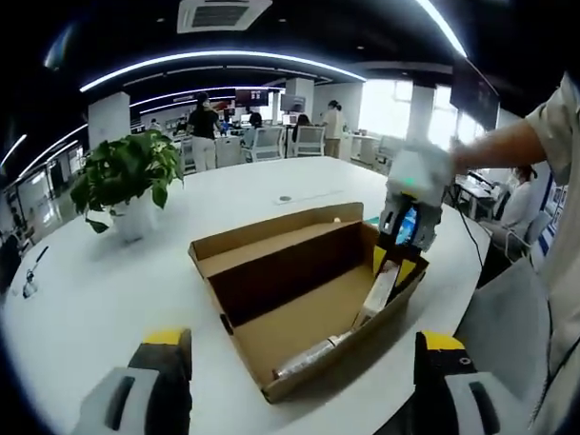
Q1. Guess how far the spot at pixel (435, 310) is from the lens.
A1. 0.264 m

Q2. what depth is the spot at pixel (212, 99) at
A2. 5.366 m

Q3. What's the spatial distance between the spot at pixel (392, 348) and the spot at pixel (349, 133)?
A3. 4.467 m

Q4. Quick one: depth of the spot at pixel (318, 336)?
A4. 0.242 m

